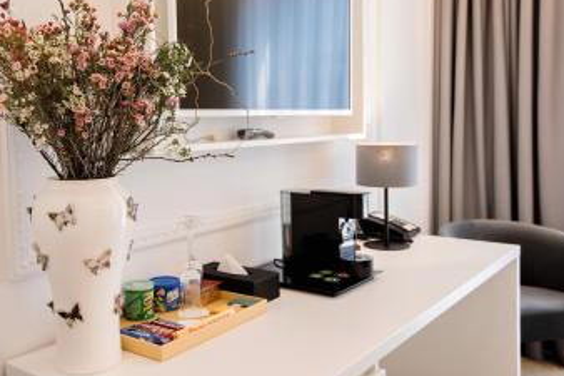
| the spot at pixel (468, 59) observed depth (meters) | 3.26 |
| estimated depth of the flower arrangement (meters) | 1.40 |
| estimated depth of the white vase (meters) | 1.42 |
